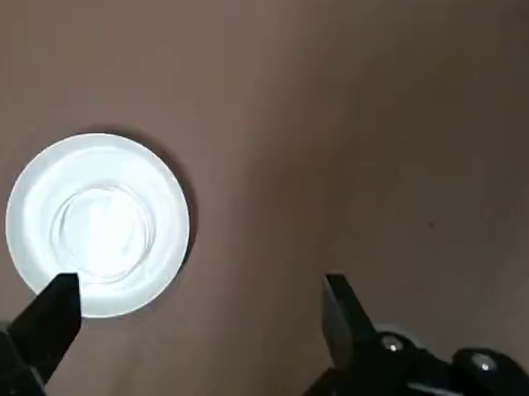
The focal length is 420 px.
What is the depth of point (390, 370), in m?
0.085
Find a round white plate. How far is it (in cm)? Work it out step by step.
Pixel: (97, 210)
Endpoints: (16, 182), (181, 264)
Size in pixels = √((181 - 16)² + (264 - 182)²) = 184 px
Real size ≈ 18.2 cm
Depth = focal length · real size / size in pixels = 420 · 18.2 / 184 = 41.5 cm
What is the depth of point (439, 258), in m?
0.411
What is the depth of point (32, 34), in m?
0.414
